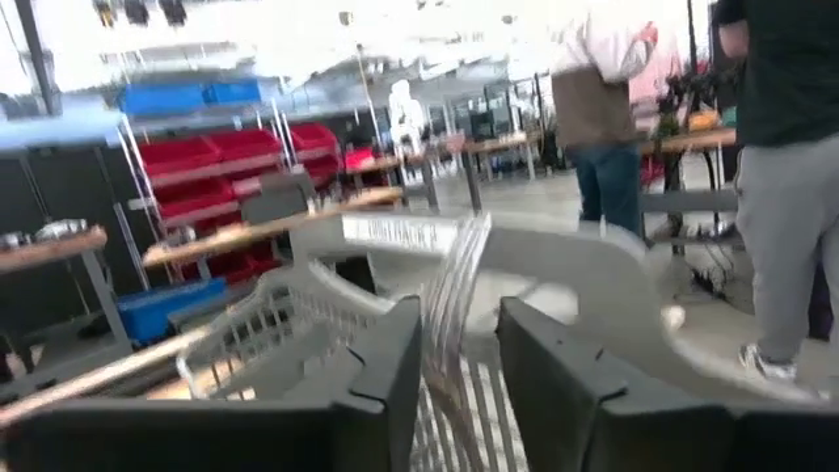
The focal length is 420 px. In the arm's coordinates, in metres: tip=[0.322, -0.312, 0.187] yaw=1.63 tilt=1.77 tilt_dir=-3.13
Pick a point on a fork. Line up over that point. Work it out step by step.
Fork: at (451, 295)
Where the gripper would land: (463, 312)
Error right in the picture ≈ -0.003 m
Error up in the picture ≈ 0.006 m
Picture right, in the arm's axes = (cos(yaw), sin(yaw)) = (cos(1.63), sin(1.63)) = (-0.059, 0.998)
Picture up, in the arm's axes = (-sin(yaw), cos(yaw)) = (-0.998, -0.059)
Move = error right × picture right + error up × picture up = -0.003 × (-0.059, 0.998) + 0.006 × (-0.998, -0.059) = (-0.006, -0.003) m
Goal = tip + move = (0.322, -0.312) + (-0.006, -0.003) = (0.316, -0.315) m
Distance to move = √((-0.006)² + (-0.003)²) = 0.007 m
Lined up before the move (within 0.02 m)? 0.007 < 0.02, so yes
